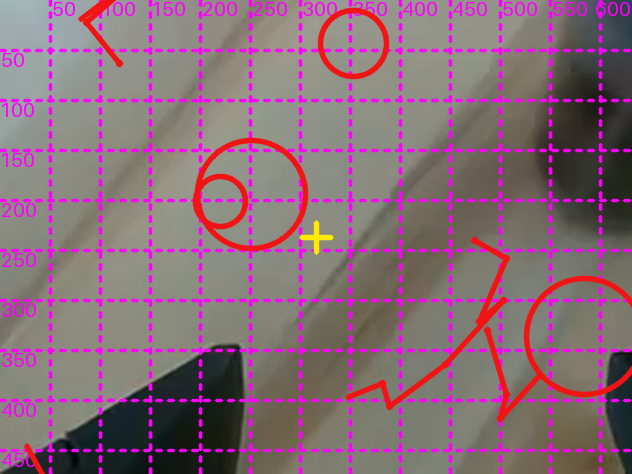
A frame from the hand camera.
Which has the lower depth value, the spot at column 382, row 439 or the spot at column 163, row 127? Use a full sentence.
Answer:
When the spot at column 382, row 439 and the spot at column 163, row 127 are compared by distance to the camera, the closer is the spot at column 382, row 439.
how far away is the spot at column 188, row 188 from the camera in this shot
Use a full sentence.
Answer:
Measured from the camera, the spot at column 188, row 188 is 17.3 cm away.
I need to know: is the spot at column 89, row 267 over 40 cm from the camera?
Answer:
Nope
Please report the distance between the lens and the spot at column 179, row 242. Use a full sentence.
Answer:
The distance between the lens and the spot at column 179, row 242 is 17.1 cm.
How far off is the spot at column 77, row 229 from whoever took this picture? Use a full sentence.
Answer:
The range from the camera to the spot at column 77, row 229 is 17.7 cm.
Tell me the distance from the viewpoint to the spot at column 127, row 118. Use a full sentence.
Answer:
The spot at column 127, row 118 sits 18.0 cm from the camera.
